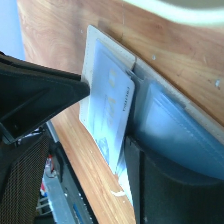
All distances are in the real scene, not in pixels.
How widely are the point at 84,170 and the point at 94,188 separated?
0.103ft

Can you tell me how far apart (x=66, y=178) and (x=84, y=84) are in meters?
0.290

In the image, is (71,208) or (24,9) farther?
(24,9)

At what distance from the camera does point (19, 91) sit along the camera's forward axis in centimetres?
16.2

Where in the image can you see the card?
(110, 105)

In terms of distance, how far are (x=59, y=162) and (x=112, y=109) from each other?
1.013ft

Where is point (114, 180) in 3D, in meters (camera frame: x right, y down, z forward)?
(0.002, 0.068, 0.199)

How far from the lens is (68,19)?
0.705 feet

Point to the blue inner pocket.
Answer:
(184, 131)

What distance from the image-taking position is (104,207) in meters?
0.244

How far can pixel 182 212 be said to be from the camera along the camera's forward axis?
0.190 feet

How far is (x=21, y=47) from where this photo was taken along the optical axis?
0.621 meters

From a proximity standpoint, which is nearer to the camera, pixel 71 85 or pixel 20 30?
pixel 71 85

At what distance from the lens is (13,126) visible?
16.9cm

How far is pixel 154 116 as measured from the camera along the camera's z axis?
115 millimetres

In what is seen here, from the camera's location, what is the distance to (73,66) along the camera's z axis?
0.765ft

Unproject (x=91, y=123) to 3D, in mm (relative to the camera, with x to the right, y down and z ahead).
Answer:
(-19, 11, 187)

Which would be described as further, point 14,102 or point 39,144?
point 14,102

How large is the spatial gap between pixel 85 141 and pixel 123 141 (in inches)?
4.74
